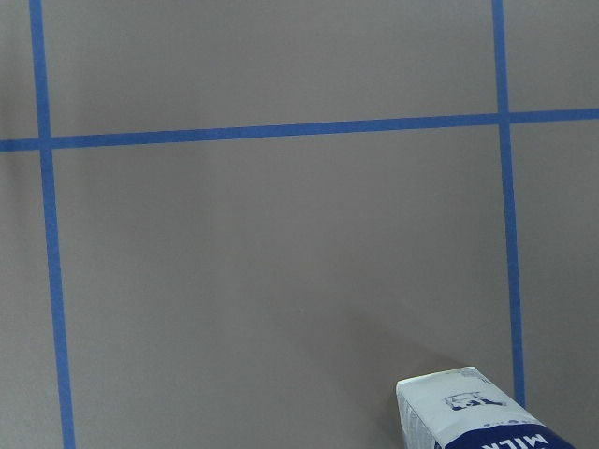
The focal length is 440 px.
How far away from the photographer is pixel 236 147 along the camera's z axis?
0.379 metres

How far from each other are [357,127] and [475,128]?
0.353 ft

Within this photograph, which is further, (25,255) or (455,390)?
(25,255)

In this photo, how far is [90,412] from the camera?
37.5cm

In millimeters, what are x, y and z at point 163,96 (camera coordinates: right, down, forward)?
(-118, -112, 375)

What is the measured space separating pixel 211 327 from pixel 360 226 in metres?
0.159

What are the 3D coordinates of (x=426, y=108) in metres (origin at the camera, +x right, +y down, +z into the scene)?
(0.113, -0.107, 0.390)

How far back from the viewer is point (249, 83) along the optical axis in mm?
379

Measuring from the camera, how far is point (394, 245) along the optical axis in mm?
389

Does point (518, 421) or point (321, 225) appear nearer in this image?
point (518, 421)

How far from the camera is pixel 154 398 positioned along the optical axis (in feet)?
1.240

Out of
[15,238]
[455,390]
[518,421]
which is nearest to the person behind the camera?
[518,421]

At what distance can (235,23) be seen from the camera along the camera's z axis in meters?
0.378

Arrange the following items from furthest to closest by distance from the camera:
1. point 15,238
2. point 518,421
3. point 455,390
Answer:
point 15,238
point 455,390
point 518,421

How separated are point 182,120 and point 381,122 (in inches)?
6.87

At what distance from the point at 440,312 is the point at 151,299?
0.256 m

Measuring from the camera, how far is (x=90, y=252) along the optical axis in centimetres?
37.3

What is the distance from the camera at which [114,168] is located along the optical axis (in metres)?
0.373

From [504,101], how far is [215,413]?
380 millimetres

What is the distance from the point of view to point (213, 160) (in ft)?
1.241

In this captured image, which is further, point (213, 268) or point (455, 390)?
point (213, 268)

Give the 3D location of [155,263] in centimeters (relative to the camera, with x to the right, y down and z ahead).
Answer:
(-12.5, 3.1, 37.6)

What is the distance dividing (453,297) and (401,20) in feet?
0.830
